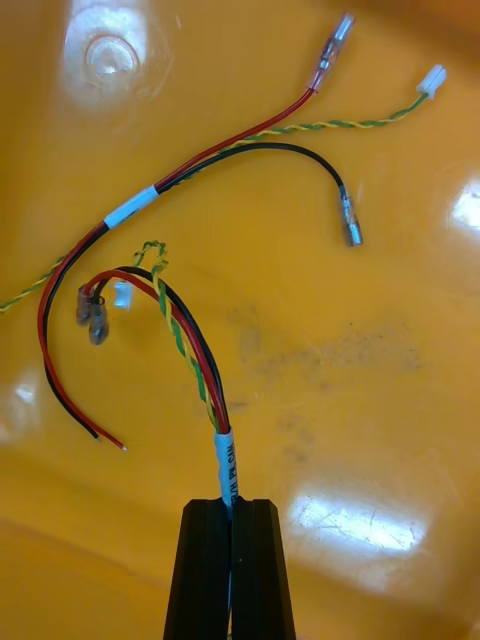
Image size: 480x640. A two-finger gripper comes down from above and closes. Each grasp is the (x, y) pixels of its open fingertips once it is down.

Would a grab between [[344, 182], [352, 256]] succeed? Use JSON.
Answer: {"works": false, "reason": "slips"}

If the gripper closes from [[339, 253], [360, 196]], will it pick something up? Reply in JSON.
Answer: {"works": false, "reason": "slips"}

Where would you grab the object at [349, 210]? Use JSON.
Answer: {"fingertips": [[312, 231], [385, 208]]}

